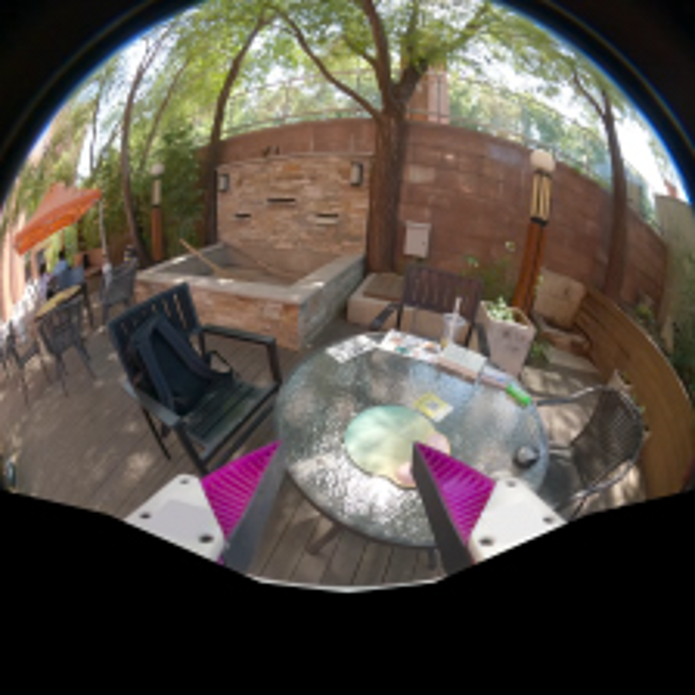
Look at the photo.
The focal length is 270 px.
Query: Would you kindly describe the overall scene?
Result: This is an outdoor patio with wooden decking, shaded by trees and bordered by reddish walls. A round table with papers and other small items on it stands in front, with dark chairs around it. A stone-faced basin is behind it, and an orange umbrella is visible at the left.
Query: Does the spot at pixel (206, 262) appear deeper in the image than the brick wall @ (466, 187)? Return a boolean.
Result: True
Query: The potted plant @ (504, 321) is how far from the camera?
Result: About 1.85 m.
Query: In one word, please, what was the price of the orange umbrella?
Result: Unknown
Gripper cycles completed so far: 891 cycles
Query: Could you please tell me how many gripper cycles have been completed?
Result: 891 cycles
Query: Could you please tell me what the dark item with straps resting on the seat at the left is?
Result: It looks like a dark backpack.
